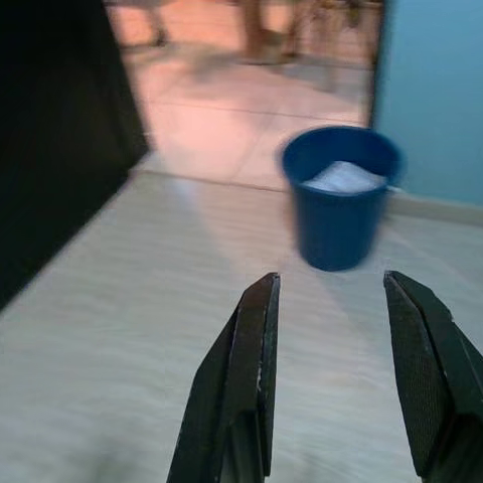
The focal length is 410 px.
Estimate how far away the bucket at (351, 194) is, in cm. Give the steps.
Physical size ≈ 20.1 cm
Endpoints: (295, 206), (388, 187)
Apparent size = sqrt((388 - 295)^2 + (206 - 187)^2) = 95 px
Depth = focal length * physical size / apparent size = 410 * 20.1 / 95 = 86.7 cm
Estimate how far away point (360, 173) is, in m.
1.066
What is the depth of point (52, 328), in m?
0.939
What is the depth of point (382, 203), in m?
0.902
